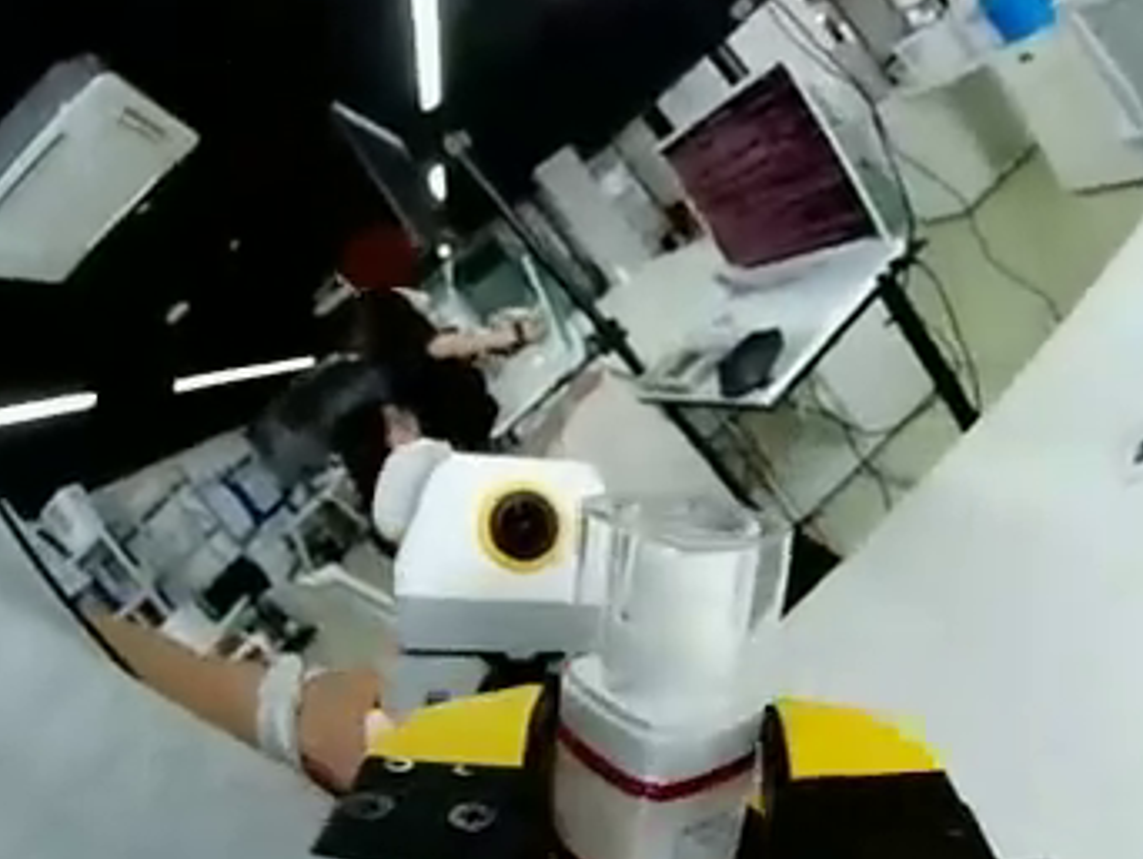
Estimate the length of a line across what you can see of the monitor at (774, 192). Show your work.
True span ~ 21.2 cm
Edge pixels: (722, 104), (811, 253)
Span in the image = sqrt((811 - 722)**2 + (253 - 104)**2) = 174 px
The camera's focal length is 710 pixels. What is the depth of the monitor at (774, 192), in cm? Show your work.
Distance from the camera = focal length * true span / span in the image = 710 * 21.2 / 174 = 86.5 cm
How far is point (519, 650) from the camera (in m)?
0.20
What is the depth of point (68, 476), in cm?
393.6
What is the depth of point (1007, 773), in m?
0.29
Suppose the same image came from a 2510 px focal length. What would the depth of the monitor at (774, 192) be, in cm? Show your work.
Distance from the camera = focal length * true span / span in the image = 2510 * 21.2 / 174 = 305.8 cm
